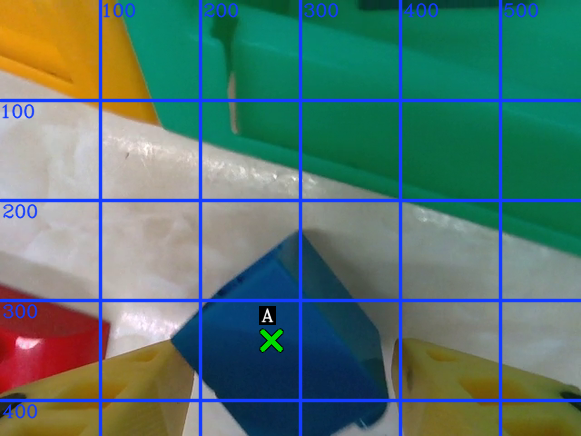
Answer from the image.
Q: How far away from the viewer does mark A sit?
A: That's 7.5 centimeters.
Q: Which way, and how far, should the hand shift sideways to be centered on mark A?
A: Approximately 0.5 centimeters to the left.
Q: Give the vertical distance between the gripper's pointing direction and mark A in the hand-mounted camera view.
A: Moving 1.8 centimeters up aligns it.
